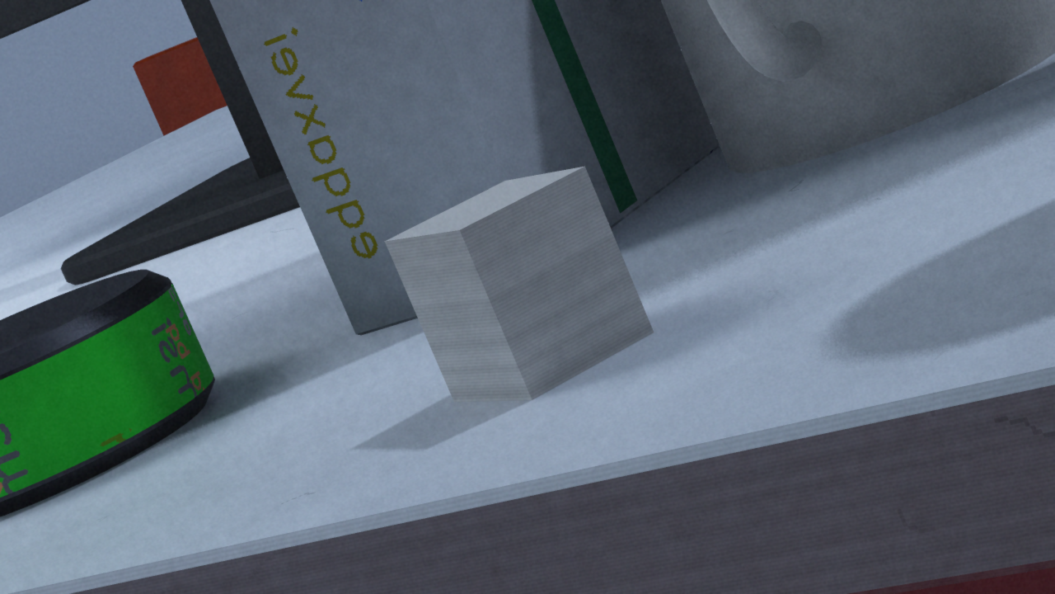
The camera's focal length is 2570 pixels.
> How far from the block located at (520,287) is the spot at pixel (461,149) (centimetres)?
about 12.4 centimetres
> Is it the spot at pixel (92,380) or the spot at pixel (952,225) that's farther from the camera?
the spot at pixel (92,380)
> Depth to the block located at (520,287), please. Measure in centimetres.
about 48.3 centimetres
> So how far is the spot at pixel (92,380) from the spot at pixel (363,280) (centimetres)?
about 7.3 centimetres
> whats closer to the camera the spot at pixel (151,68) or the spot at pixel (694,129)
the spot at pixel (694,129)
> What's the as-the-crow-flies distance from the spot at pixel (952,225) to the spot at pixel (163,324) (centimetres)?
about 21.3 centimetres
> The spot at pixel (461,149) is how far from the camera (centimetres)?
about 60.1 centimetres
